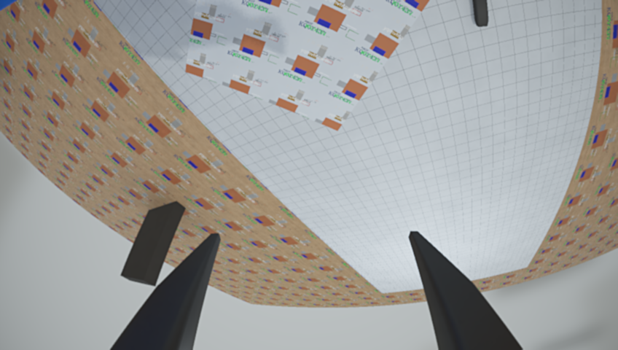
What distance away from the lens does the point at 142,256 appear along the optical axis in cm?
180.8

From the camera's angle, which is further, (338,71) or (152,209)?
(152,209)

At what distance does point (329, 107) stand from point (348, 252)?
420 mm

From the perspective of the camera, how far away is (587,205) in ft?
4.465

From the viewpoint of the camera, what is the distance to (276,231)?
7.206ft

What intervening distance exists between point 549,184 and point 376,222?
1.178ft

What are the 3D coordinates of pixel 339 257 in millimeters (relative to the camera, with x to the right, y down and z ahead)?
(308, 822, 2475)

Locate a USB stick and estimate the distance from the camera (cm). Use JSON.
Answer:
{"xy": [480, 12], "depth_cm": 17.3}

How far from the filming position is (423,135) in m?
0.311

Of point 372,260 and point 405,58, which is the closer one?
point 405,58

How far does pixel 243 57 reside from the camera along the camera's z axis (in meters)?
0.261

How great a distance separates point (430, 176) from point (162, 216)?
2.263 metres

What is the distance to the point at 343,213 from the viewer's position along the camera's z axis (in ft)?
1.563

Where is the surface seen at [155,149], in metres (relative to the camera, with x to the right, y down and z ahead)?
(-1.053, -0.173, 1.561)

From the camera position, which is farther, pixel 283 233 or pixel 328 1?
pixel 283 233

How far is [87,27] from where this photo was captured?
852 mm

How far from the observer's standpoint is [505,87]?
0.762 feet

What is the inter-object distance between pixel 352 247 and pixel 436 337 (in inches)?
20.38
